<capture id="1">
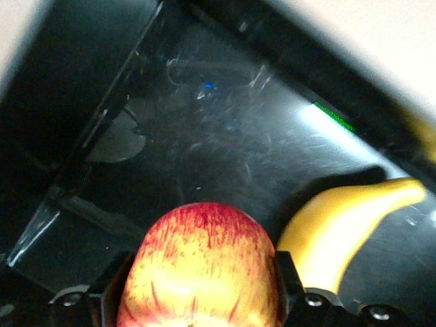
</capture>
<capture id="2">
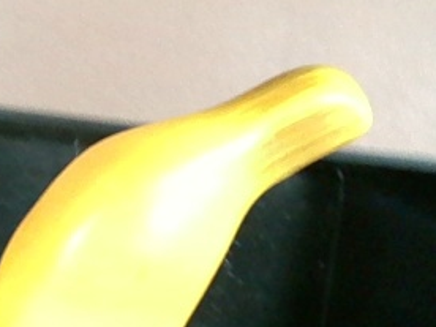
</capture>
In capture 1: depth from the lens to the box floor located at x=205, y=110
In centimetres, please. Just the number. 21.7
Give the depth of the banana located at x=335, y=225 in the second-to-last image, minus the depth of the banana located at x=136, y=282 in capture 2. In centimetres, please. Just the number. 9.2
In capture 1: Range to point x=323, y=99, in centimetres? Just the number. 21.3
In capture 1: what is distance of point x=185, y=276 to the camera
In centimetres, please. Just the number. 12.6
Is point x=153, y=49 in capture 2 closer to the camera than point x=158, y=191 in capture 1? no
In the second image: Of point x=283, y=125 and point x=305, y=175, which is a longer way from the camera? point x=305, y=175
